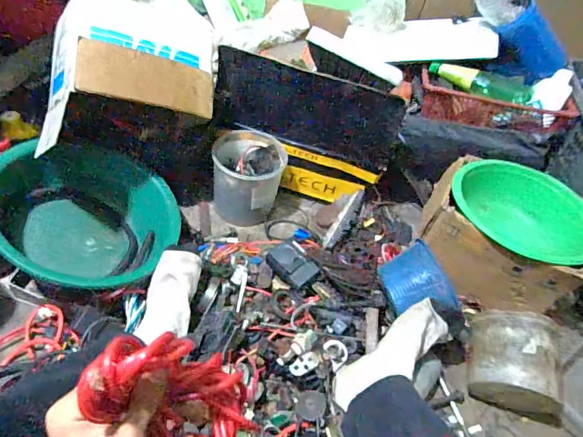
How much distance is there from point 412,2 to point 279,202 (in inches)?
23.94

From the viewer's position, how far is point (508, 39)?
1.01m

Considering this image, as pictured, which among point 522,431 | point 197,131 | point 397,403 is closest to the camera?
point 397,403

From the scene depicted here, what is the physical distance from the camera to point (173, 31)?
2.716ft

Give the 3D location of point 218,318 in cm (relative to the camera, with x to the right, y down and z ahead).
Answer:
(-12.7, 17.1, 74.5)

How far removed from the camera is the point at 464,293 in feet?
3.12

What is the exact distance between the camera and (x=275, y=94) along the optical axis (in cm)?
100.3

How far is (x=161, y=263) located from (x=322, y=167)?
0.48 meters

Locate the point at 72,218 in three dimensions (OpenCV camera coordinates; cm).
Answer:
(-45.7, 0.0, 86.3)

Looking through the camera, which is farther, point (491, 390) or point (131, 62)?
point (491, 390)

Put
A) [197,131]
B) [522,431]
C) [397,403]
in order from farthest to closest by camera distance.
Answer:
[197,131] > [522,431] > [397,403]

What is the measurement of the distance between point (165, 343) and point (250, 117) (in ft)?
2.62

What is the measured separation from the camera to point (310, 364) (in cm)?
75.9

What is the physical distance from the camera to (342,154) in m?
1.05

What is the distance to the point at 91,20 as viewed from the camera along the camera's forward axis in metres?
0.71

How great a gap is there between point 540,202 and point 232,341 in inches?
26.35

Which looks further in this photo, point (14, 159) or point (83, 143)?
point (83, 143)

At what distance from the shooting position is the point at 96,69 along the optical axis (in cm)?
68.9

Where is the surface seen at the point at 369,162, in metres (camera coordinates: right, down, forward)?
(0.181, -0.134, 1.055)

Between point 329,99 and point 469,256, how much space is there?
0.45m

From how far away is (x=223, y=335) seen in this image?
2.334 ft

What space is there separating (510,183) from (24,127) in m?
1.03

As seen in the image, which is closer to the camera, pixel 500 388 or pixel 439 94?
pixel 500 388
